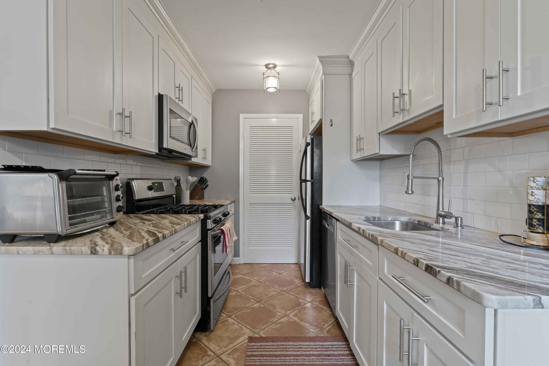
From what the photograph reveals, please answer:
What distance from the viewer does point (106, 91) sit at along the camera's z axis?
1.43m

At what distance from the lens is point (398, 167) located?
7.80 feet

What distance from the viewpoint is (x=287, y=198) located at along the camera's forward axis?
3775mm

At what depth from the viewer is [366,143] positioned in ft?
7.72

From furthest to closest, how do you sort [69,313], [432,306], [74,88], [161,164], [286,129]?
[286,129]
[161,164]
[74,88]
[69,313]
[432,306]

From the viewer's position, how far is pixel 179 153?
234 cm

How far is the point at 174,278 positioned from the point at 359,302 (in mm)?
1108

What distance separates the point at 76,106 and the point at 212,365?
1681 mm

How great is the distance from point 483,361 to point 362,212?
160 centimetres

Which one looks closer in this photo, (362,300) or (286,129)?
(362,300)

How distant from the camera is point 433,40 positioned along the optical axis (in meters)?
1.39

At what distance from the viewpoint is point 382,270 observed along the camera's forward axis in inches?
49.6

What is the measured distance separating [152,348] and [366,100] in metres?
2.35

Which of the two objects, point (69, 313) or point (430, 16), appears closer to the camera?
point (69, 313)

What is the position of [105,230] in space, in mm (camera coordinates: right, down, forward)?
(-868, 244, 1345)

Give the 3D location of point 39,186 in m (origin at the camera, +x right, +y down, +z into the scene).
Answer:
(-0.93, 0.02, 1.04)

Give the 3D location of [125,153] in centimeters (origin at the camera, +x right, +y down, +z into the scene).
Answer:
(-114, -23, 202)

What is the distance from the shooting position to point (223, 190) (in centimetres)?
379

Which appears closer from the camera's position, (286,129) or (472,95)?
(472,95)

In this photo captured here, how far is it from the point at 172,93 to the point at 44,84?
1.34 m

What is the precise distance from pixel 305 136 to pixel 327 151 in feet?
1.99

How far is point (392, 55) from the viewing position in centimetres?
185

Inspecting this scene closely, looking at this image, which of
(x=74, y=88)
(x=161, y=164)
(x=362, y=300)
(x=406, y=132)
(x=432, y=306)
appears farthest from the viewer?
(x=161, y=164)
